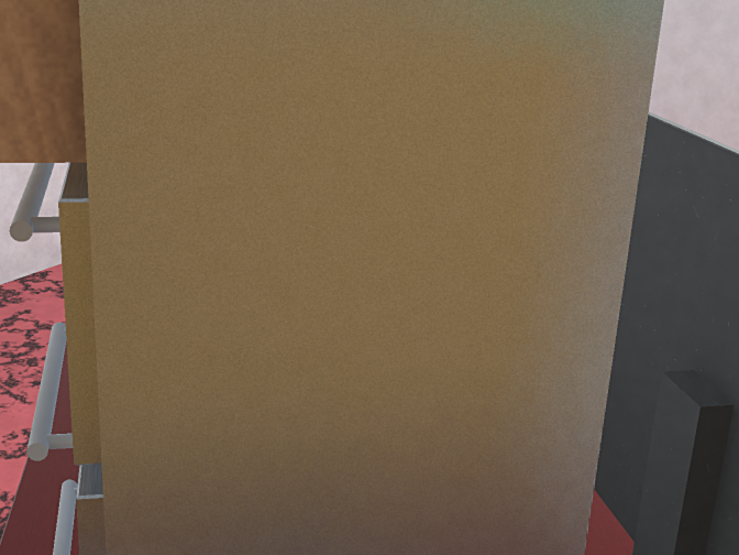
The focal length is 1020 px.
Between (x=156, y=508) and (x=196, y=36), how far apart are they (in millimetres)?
180

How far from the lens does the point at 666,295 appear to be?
0.789 m

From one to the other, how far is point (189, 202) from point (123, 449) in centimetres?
10.0

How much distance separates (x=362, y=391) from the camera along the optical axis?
1.286ft

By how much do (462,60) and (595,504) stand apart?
2.713ft

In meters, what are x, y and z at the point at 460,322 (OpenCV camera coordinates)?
(0.035, 0.017, 0.390)

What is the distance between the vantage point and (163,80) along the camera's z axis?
335mm

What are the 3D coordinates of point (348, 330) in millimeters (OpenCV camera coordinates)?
(-8, 20, 382)

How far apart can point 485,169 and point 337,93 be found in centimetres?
6.2

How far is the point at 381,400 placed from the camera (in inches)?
15.55

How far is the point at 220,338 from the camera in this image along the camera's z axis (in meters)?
0.372

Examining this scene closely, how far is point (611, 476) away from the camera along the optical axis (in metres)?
0.891

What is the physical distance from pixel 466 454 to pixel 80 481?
15.7 cm

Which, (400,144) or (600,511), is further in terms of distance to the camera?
(600,511)

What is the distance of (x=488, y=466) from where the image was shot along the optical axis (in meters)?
0.416

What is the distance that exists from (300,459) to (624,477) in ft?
1.771

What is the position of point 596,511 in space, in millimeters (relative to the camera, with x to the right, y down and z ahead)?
(239, 246, 1077)

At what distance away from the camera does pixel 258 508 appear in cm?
40.1

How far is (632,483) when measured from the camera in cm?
85.3
